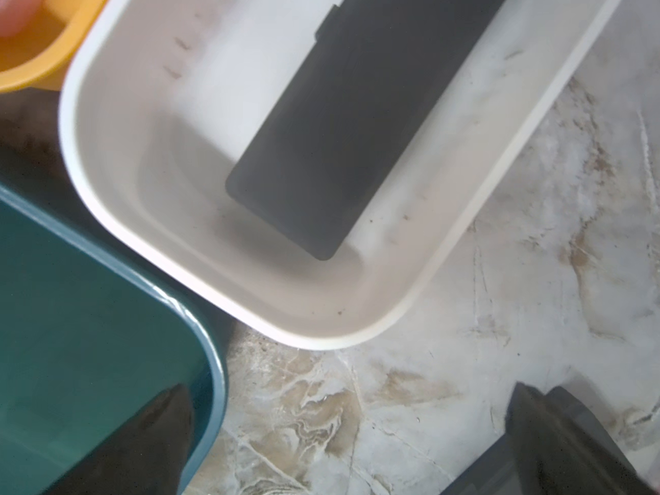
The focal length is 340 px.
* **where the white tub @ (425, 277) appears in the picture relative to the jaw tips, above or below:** above
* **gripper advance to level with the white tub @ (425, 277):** 65 mm
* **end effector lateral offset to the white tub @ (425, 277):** right 32 mm
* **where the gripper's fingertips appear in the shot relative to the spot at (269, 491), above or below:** above
